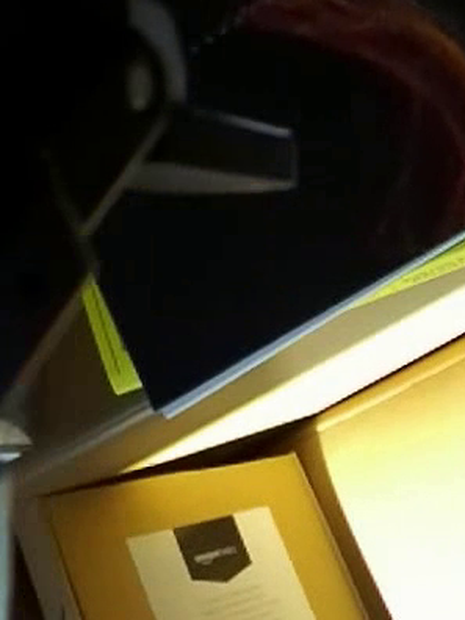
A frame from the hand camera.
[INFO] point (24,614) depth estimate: 0.65 m.
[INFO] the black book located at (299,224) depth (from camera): 0.51 m.
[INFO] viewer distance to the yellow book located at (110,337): 0.56 m.
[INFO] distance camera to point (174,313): 0.54 m.
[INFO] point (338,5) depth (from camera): 0.52 m.
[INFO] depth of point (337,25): 0.52 m.
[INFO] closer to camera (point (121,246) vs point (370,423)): Point (121,246).
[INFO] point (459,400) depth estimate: 0.78 m.
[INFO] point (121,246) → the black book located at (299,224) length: 0.09 m.
